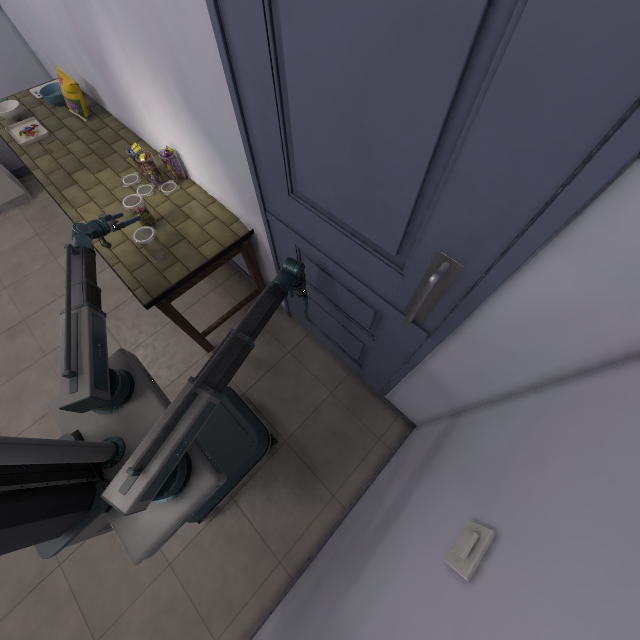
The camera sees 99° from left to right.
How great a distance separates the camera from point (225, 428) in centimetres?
143.5

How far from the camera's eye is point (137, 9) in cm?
85.5

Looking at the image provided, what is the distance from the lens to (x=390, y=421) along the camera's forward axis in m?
1.685

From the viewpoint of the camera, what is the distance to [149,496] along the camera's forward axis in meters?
0.688

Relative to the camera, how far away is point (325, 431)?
166.4cm

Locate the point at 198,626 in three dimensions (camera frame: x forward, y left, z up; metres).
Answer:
(1.292, 0.574, -1.449)

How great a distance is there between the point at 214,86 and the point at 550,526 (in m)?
1.267

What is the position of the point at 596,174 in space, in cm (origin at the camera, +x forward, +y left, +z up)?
(35.2, -35.7, 18.8)

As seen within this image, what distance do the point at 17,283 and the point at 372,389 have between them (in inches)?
113.21

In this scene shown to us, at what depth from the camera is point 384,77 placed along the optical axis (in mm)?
471

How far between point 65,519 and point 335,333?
1.210m

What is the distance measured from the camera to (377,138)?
1.829ft

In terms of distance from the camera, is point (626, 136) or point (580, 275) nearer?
point (626, 136)

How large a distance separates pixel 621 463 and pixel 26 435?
2.610 metres

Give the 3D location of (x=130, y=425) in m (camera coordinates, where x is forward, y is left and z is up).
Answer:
(0.862, 0.598, -0.333)

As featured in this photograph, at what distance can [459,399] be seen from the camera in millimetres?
1029

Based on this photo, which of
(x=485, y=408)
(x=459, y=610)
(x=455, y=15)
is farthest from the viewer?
(x=485, y=408)

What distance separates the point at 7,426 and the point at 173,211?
5.642 ft

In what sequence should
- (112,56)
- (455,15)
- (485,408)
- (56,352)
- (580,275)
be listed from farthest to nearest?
(56,352) > (112,56) > (485,408) > (580,275) > (455,15)

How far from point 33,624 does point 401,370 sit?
6.951ft

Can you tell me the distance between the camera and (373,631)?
0.531m

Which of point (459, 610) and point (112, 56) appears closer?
point (459, 610)

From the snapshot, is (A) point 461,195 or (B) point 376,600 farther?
(B) point 376,600
